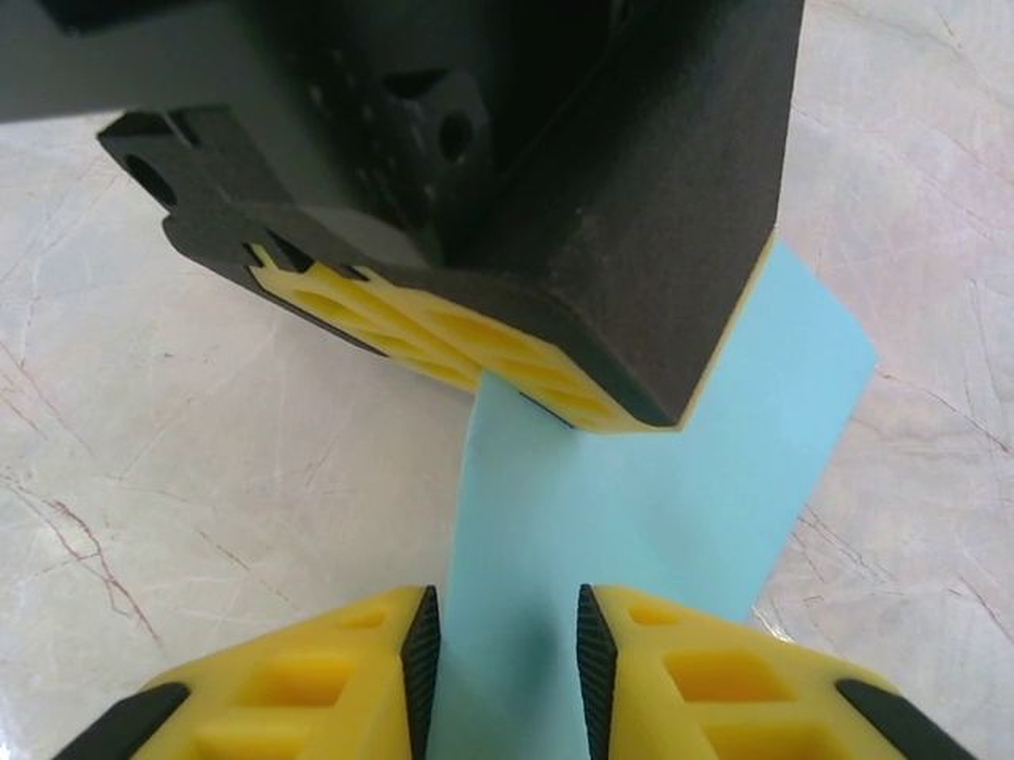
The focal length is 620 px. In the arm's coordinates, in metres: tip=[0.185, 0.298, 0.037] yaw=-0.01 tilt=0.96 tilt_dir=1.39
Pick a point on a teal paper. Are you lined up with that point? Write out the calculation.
Teal paper: at (685, 515)
Going straight down, the gripper lands at: (495, 624)
Error right in the image ~ 0.044 m
Error up in the image ~ 0.023 m
Image right, in the arm's axes = (cos(yaw), sin(yaw)) = (cos(-0.01), sin(-0.01)) = (1.000, -0.010)
Image up, in the arm's axes = (-sin(yaw), cos(yaw)) = (0.010, 1.000)
Move = error right * image right + error up * image up = 0.044 * (1.000, -0.010) + 0.023 * (0.010, 1.000) = (0.044, 0.023) m
Goal = tip + move = (0.185, 0.298) + (0.044, 0.023) = (0.229, 0.321) m
Length of the move = sqrt(0.044**2 + 0.023**2) = 0.050 m
Lined up (within 0.02 m)? 0.050 >= 0.02, so no
